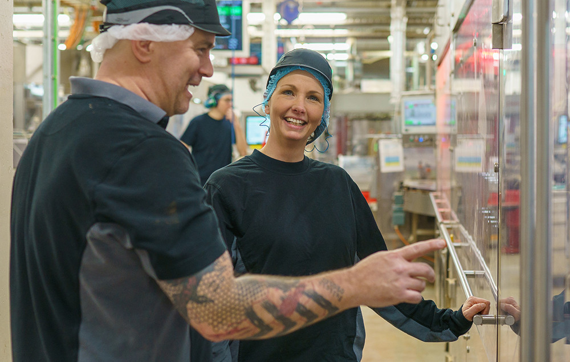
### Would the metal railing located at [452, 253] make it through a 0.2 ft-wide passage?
no

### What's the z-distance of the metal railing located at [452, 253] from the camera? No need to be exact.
approximately 10 ft

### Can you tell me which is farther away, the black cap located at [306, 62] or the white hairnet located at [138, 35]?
the black cap

